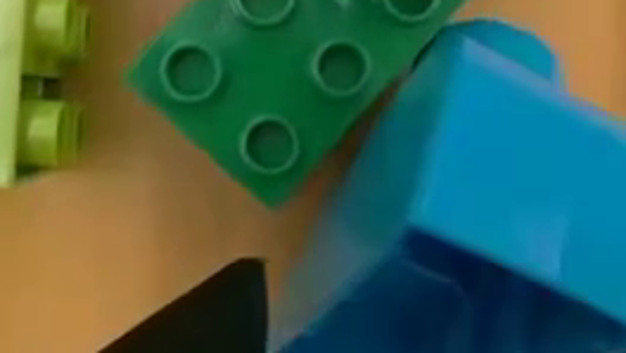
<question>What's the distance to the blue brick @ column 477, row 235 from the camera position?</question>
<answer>78 mm.</answer>
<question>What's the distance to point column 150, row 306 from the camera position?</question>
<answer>141 mm.</answer>
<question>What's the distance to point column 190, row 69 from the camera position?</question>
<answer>114 mm.</answer>
